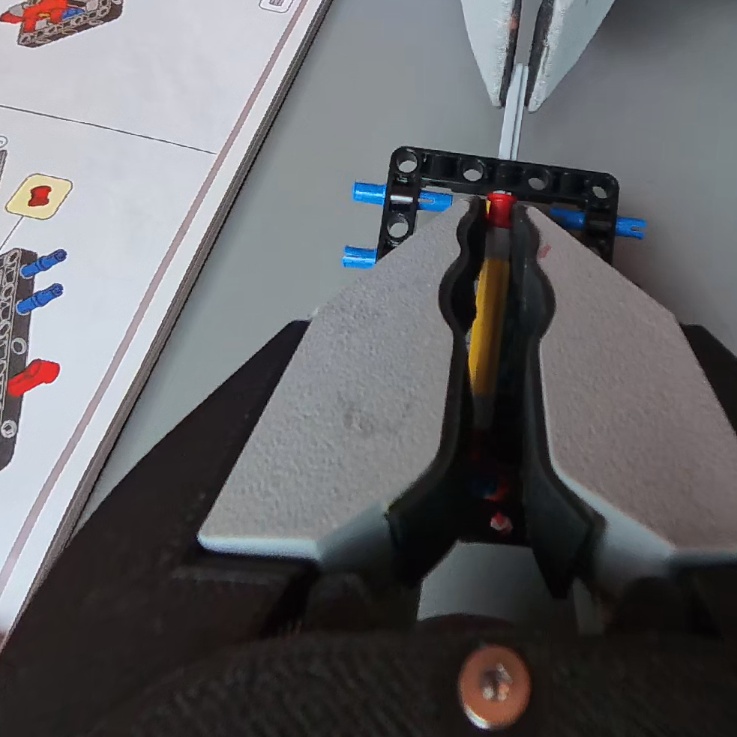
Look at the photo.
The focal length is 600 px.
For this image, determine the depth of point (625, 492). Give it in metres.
0.068 m
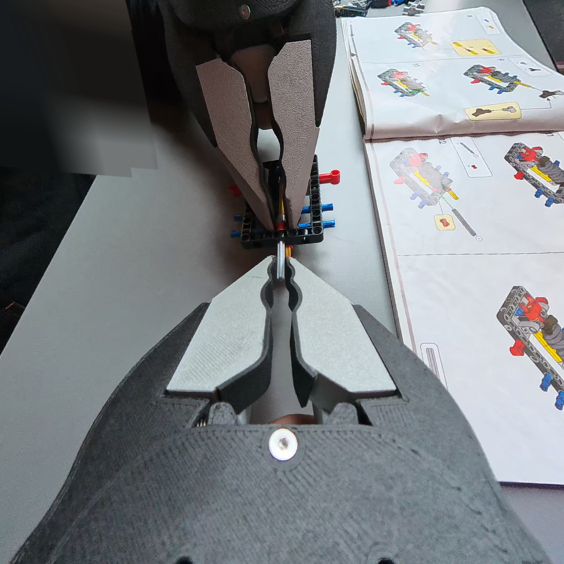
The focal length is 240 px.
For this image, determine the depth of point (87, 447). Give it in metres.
0.053 m
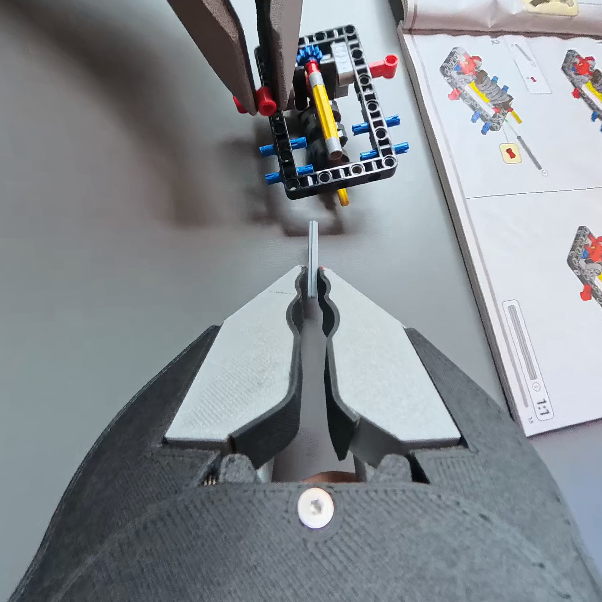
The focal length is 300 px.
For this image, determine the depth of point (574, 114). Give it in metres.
0.203 m
